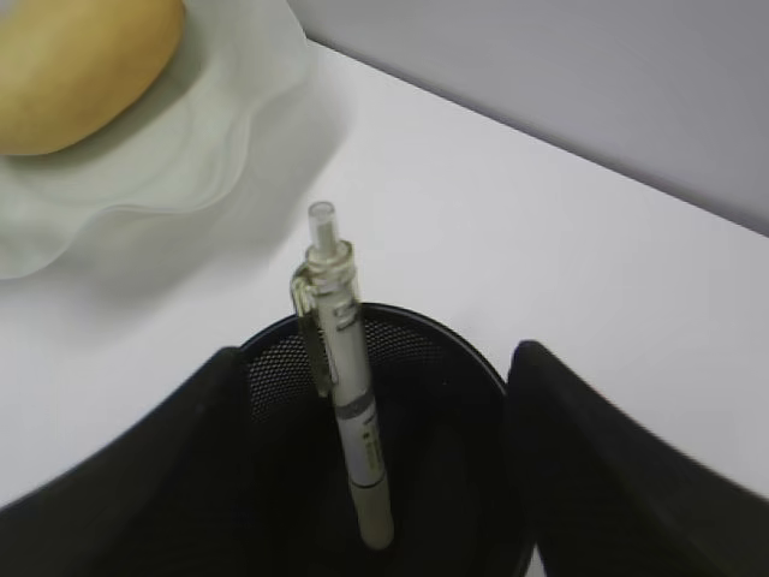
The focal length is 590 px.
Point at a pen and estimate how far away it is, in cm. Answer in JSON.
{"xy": [325, 285], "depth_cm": 12.1}
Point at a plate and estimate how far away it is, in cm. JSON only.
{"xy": [172, 153], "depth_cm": 28.7}
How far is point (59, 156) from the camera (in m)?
0.283
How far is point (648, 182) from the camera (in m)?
0.283
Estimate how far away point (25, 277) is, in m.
0.259
